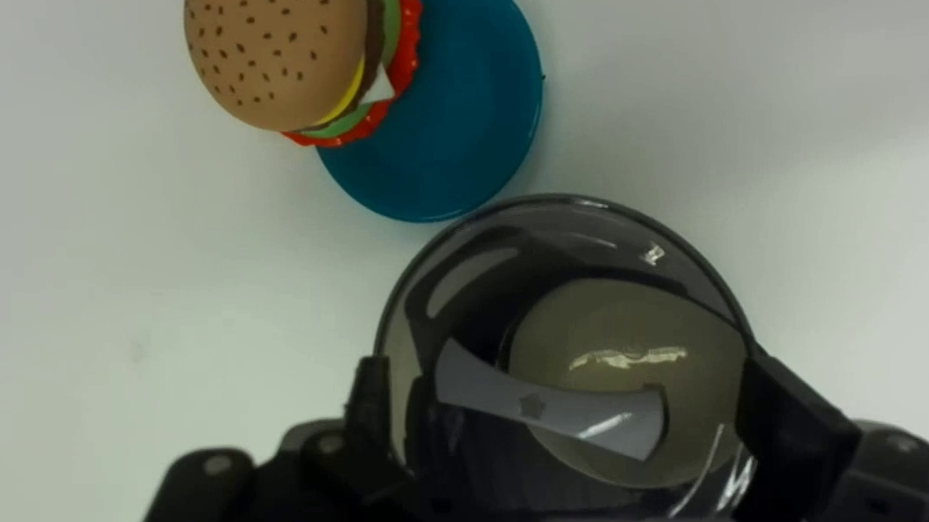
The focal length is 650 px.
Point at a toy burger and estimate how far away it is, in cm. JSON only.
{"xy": [302, 41], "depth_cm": 19.6}
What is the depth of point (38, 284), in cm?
34.0
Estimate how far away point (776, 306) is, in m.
0.24
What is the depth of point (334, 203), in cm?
27.9
